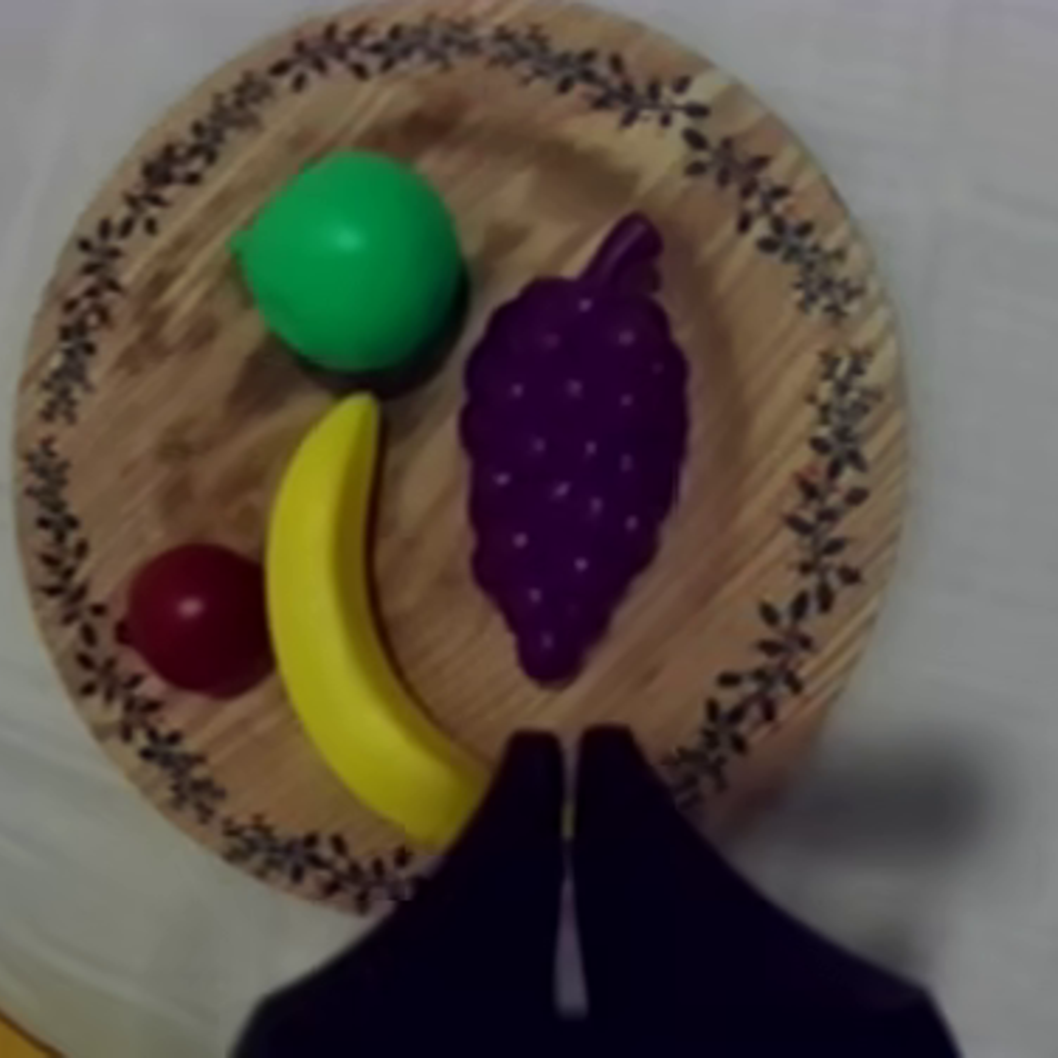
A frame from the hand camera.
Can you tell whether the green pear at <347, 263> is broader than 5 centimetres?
yep

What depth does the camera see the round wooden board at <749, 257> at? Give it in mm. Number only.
336

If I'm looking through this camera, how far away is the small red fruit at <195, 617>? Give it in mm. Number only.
339

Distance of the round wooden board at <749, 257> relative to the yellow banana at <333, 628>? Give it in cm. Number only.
17.6

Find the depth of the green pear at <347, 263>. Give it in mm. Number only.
310

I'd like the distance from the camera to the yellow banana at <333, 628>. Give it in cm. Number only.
33.3

